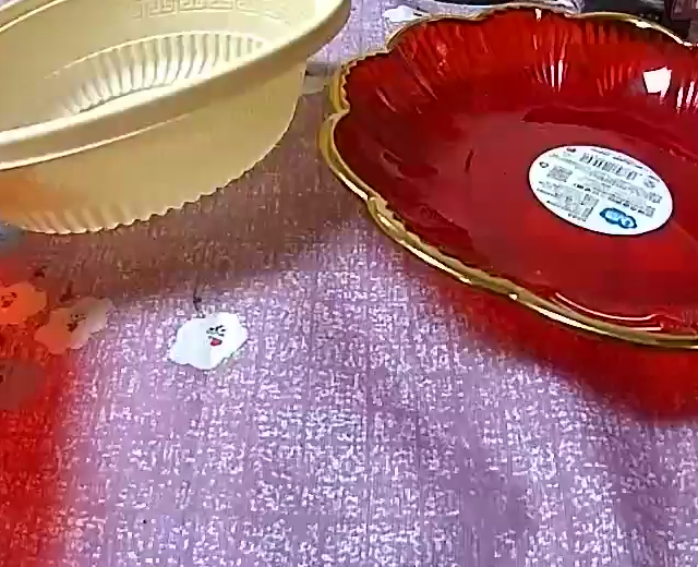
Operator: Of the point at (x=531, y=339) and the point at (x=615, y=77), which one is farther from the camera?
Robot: My answer is the point at (x=615, y=77).
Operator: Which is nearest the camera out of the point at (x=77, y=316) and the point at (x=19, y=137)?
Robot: Looks like the point at (x=19, y=137).
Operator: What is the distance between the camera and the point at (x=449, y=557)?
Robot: 112 mm or so.
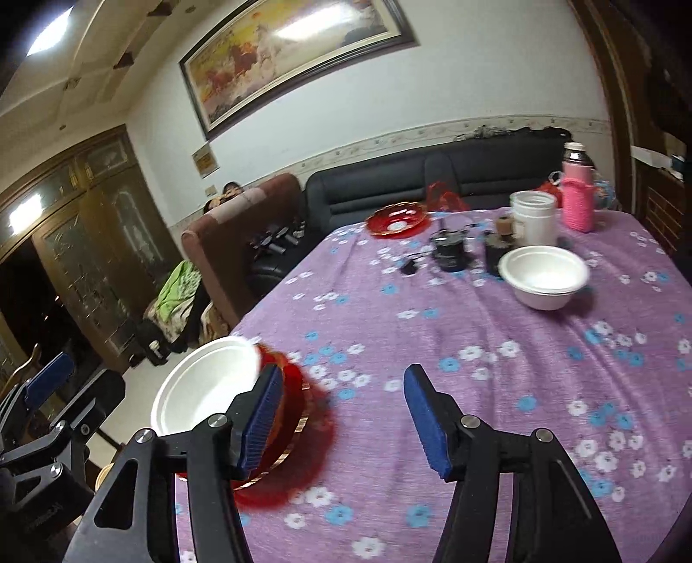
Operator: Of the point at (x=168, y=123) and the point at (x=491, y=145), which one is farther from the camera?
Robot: My answer is the point at (x=168, y=123).
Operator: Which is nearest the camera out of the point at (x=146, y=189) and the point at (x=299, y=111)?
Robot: Looks like the point at (x=299, y=111).
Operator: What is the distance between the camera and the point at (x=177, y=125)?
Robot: 1854 mm or so.
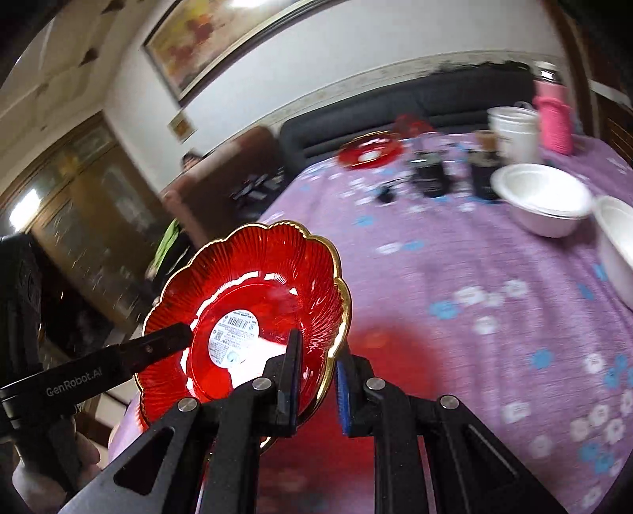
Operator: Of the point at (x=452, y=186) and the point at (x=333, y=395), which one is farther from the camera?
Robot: My answer is the point at (x=452, y=186).
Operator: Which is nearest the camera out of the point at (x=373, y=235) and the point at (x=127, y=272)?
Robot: Looks like the point at (x=373, y=235).
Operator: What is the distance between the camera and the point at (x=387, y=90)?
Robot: 1055 mm or so.
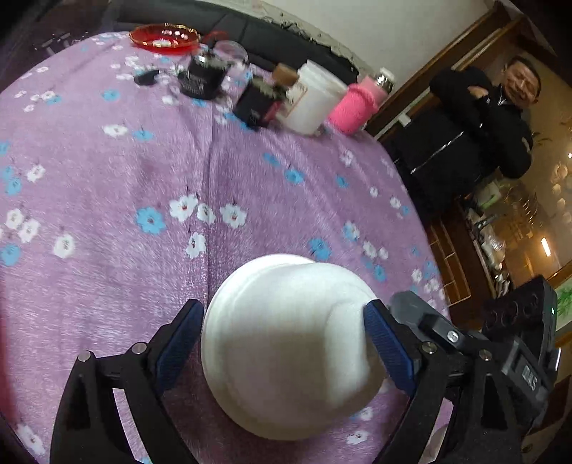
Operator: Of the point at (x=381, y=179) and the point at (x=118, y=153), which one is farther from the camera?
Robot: My answer is the point at (x=381, y=179).
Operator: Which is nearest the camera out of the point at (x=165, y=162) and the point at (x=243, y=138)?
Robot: Looks like the point at (x=165, y=162).
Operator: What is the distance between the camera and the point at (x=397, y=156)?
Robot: 707 mm or so.
